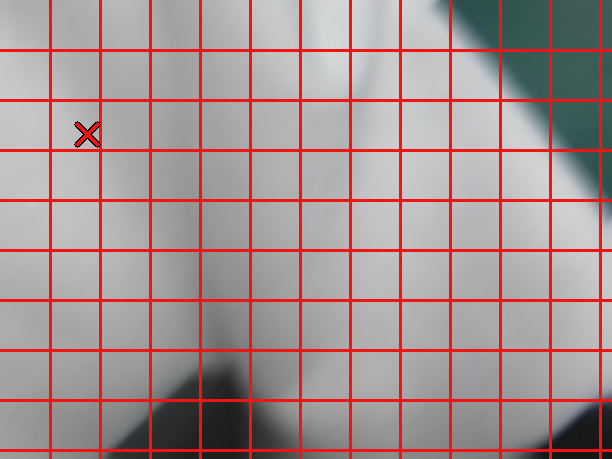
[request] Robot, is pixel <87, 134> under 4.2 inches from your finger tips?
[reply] Yes
